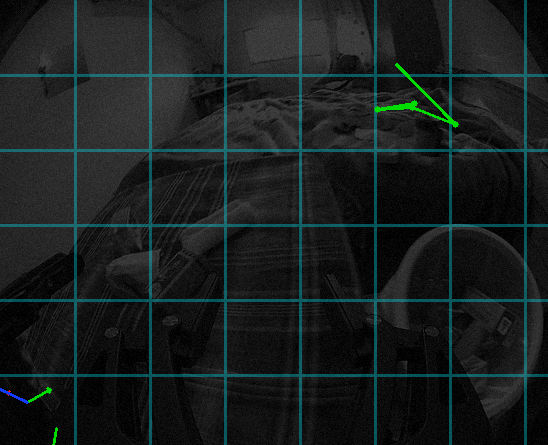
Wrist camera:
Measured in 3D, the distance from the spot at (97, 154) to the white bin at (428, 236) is 166.4 cm.
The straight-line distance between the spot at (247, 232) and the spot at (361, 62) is 258.7 cm.
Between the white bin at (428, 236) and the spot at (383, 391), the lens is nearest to the spot at (383, 391).
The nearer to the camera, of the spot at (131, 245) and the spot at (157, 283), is the spot at (157, 283).
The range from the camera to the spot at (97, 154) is 101.5 cm.
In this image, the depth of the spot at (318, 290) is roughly 18.7 cm.
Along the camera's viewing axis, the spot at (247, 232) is 26.9 cm out.
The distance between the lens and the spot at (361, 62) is 167.4 cm.
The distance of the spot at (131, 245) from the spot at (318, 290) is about 26.4 cm.
